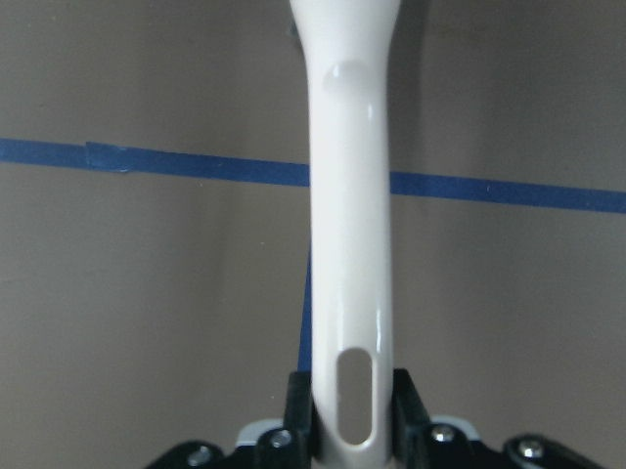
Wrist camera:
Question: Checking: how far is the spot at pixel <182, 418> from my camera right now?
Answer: 22.9 centimetres

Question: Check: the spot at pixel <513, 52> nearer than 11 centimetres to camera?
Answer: No

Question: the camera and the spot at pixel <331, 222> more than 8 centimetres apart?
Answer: Yes

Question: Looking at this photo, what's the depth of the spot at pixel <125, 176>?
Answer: 19.4 centimetres

